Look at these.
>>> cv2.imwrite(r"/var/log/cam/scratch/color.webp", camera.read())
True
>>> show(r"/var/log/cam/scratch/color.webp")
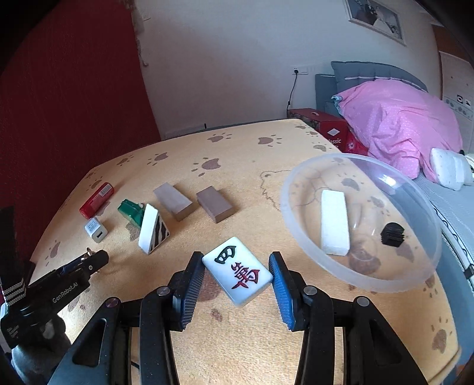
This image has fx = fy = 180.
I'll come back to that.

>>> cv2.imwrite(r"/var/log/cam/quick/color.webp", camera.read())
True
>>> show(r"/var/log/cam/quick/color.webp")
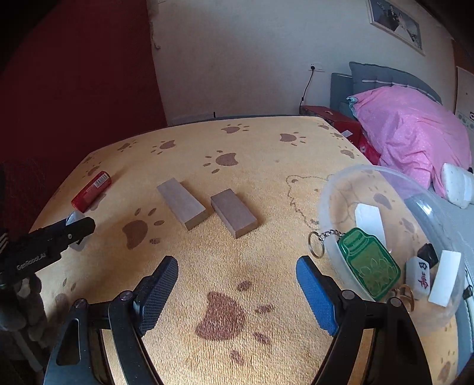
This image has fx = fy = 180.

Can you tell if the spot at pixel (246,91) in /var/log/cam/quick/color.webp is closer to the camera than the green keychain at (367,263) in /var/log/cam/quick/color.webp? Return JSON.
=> {"answer": false}
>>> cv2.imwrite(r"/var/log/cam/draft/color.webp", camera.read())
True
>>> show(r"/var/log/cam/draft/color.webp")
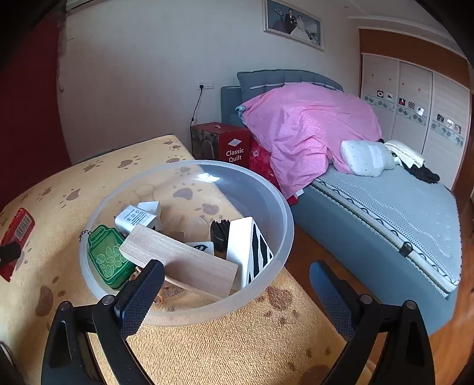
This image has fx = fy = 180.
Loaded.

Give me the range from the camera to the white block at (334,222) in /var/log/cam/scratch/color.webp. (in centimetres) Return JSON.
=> {"answer_cm": 18.4}
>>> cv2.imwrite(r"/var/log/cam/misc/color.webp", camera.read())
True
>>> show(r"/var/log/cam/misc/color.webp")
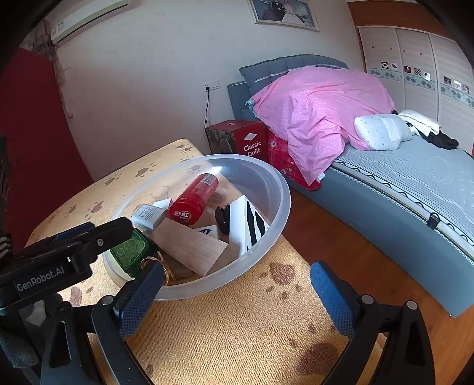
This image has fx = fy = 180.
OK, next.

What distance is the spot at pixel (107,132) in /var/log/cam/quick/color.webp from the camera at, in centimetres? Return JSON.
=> {"answer_cm": 64.1}
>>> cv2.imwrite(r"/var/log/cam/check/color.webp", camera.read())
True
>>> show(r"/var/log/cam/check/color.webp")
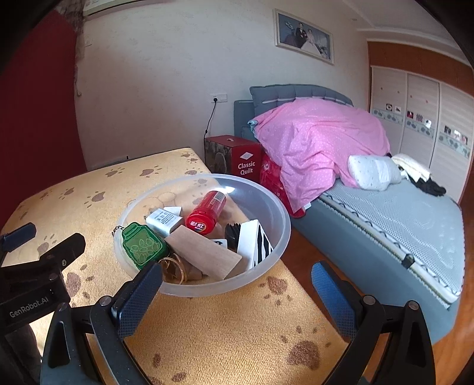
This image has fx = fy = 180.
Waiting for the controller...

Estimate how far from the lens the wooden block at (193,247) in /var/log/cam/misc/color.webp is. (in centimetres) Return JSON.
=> {"answer_cm": 14.2}
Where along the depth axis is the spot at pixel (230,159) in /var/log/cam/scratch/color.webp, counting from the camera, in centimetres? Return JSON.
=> {"answer_cm": 35.0}
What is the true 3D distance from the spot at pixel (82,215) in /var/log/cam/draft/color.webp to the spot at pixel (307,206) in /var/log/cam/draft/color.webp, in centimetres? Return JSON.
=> {"answer_cm": 109.9}
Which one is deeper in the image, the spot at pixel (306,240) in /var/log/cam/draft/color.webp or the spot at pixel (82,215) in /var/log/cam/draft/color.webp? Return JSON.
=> {"answer": "spot at pixel (306,240) in /var/log/cam/draft/color.webp"}
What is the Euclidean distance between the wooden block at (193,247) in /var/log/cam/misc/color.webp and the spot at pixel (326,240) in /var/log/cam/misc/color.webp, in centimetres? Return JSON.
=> {"answer_cm": 100.5}
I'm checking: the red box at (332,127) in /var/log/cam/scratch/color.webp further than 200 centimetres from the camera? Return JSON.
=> {"answer": false}
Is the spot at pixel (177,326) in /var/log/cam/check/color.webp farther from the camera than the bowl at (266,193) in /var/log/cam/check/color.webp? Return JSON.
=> {"answer": false}
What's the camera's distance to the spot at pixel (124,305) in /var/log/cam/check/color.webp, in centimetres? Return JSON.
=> {"answer_cm": 6.0}
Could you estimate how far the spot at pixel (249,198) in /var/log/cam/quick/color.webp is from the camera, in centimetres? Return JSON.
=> {"answer_cm": 22.7}
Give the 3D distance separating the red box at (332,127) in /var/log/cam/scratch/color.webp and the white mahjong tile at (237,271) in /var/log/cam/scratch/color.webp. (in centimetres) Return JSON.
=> {"answer_cm": 139.4}
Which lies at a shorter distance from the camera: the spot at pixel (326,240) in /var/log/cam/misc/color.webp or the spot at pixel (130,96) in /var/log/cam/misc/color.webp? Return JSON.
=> {"answer": "spot at pixel (326,240) in /var/log/cam/misc/color.webp"}
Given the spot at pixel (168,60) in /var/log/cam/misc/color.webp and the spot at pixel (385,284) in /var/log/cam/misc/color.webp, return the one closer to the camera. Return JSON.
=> {"answer": "spot at pixel (385,284) in /var/log/cam/misc/color.webp"}
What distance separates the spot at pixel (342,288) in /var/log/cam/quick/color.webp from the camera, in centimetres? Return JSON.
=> {"answer_cm": 13.5}
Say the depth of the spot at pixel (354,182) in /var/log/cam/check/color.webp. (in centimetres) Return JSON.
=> {"answer_cm": 100.0}
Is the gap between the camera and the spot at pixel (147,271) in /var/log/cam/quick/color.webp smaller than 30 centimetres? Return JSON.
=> {"answer": true}
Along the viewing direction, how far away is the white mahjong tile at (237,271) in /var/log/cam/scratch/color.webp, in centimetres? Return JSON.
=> {"answer_cm": 10.6}
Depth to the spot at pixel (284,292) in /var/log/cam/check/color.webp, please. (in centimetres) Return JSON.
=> {"answer_cm": 17.3}
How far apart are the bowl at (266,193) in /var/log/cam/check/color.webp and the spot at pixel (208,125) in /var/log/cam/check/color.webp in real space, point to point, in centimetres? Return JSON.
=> {"answer_cm": 164.0}
